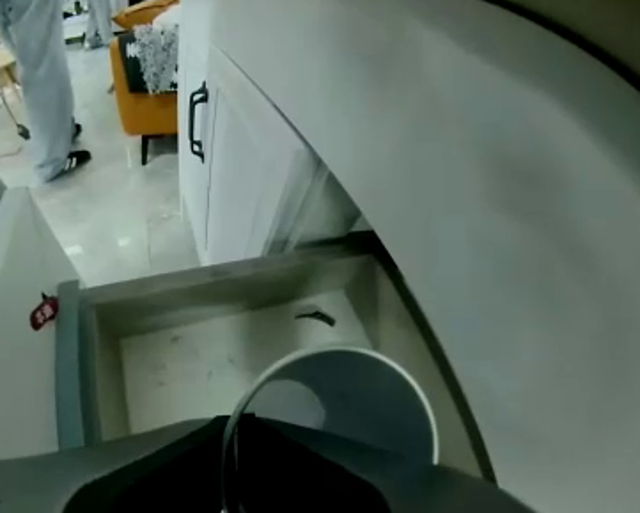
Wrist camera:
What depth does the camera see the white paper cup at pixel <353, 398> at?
12.5 cm
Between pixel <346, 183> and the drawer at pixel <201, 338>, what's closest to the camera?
pixel <346, 183>
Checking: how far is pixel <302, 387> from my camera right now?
12.6 cm
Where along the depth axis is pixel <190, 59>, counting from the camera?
39.6 cm
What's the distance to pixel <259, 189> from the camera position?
22.2 cm
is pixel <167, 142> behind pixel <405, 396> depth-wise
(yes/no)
yes
